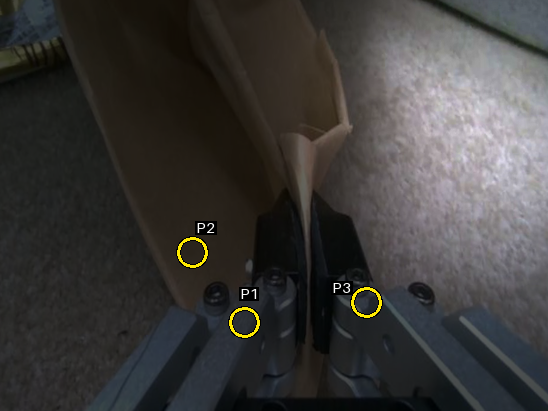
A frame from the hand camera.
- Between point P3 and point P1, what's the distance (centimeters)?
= 3.8
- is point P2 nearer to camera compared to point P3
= No.
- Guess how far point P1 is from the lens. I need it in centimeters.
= 7.4
